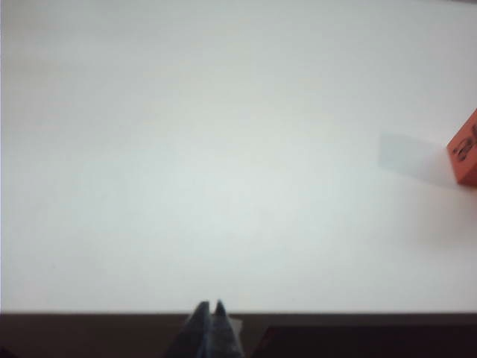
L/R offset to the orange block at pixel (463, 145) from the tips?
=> 201 millimetres to the right, approximately.
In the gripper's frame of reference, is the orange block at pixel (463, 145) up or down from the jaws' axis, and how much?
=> Move 41 millimetres down.
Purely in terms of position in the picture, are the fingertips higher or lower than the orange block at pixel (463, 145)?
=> In the picture, the fingertips appear lower than the orange block at pixel (463, 145).
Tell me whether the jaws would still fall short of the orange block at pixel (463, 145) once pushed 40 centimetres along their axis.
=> No
